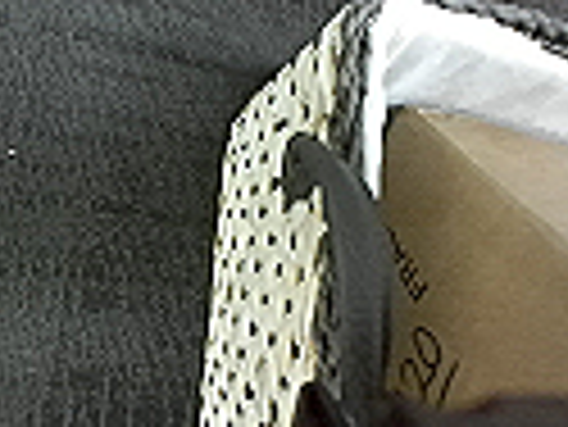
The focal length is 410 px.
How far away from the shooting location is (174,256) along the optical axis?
0.958 feet

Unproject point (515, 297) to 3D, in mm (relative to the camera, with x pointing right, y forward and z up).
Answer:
(85, 154, -31)

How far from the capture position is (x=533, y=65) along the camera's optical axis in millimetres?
204

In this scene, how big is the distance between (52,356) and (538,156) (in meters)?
0.318

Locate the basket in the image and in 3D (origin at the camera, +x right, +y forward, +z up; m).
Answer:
[270, 261], at (-0.007, 0.206, -0.024)

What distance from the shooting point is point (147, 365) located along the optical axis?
275mm

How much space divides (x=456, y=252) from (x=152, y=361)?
211mm

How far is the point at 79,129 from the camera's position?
0.278 metres

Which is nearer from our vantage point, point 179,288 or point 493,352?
point 493,352

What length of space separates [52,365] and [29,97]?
180 millimetres

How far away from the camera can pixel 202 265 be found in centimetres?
29.9

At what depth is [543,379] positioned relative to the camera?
14.0cm

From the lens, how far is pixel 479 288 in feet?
0.554

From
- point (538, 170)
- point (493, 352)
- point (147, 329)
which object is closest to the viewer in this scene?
point (493, 352)

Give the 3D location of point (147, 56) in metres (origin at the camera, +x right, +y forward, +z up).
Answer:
(-0.103, 0.304, 0.118)

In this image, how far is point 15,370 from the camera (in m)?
0.244

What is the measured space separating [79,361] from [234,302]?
0.372 ft

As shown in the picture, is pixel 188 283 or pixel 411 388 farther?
pixel 188 283
